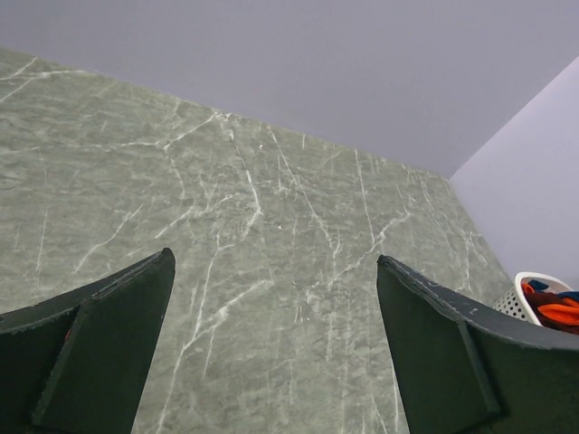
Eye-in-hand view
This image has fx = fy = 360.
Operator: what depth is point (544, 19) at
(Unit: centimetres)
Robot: 70.5 cm.
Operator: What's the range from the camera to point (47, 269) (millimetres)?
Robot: 371 mm.
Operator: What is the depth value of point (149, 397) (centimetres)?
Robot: 34.0 cm.
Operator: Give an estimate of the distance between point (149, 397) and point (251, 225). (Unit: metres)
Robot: 0.277 m.
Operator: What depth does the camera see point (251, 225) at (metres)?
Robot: 0.550 m.
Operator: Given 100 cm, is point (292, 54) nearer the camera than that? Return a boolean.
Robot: True
